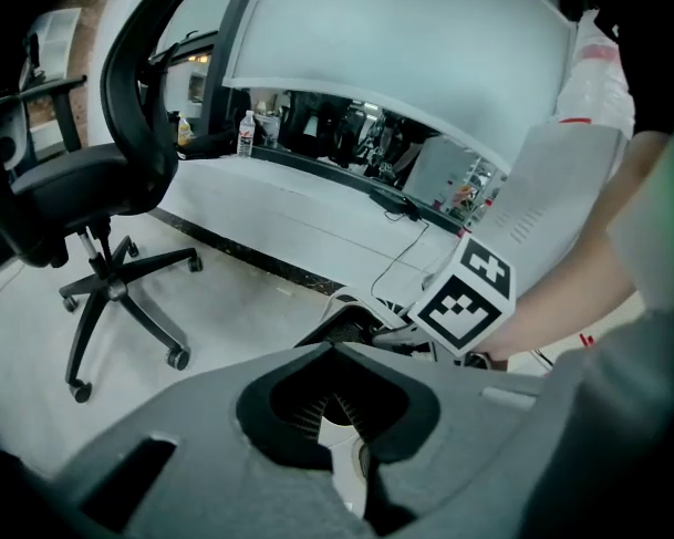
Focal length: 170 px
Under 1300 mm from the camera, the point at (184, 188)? Yes
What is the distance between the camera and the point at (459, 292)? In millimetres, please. ~121 mm
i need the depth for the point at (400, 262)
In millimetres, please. ~555 mm
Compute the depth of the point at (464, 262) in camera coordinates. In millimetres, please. ~119 mm
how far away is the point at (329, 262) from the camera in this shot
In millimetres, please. ~616 mm
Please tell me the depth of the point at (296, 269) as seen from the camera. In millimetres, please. ~671 mm
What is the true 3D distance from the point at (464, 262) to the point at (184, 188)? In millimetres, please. ~955 mm
